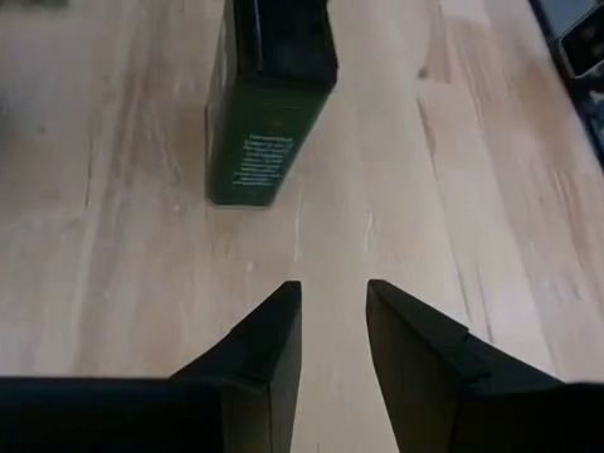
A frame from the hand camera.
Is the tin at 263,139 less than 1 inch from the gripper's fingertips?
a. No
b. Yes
a
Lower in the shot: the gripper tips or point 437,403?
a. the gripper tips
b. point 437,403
b
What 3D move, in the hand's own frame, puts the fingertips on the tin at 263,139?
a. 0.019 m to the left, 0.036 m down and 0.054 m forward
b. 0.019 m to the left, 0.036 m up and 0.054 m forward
b
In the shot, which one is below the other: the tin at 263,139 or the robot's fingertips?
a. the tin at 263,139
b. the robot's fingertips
b
